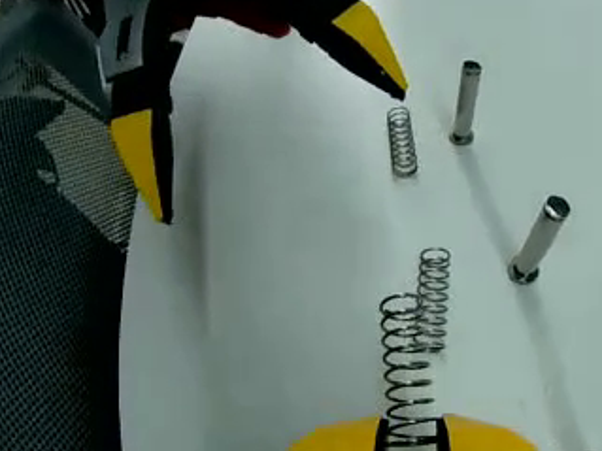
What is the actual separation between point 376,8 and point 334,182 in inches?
9.62

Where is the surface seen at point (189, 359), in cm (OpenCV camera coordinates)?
(-6.1, 6.7, 19.5)

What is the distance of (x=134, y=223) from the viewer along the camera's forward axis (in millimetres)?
257

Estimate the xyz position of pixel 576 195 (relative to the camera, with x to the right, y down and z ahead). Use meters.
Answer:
(0.165, -0.020, 0.200)

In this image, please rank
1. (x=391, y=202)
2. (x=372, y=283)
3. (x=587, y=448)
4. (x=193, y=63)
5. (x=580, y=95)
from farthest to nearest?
(x=193, y=63), (x=580, y=95), (x=391, y=202), (x=372, y=283), (x=587, y=448)

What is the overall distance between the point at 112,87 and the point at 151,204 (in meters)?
0.059

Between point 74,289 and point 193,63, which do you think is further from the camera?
point 193,63

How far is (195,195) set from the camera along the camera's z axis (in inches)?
10.19

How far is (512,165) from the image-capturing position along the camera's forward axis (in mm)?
221

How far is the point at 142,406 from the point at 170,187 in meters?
0.115

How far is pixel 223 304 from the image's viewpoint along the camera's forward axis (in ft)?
0.684

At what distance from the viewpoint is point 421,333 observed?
176mm

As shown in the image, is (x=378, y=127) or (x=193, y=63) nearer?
(x=378, y=127)

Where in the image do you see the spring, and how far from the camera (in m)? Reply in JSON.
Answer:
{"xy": [406, 365], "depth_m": 0.168}

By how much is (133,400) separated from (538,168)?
0.906 ft

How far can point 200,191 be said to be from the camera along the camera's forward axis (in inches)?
10.21

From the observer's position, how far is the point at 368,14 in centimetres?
15.8

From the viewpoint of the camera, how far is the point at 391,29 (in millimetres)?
339
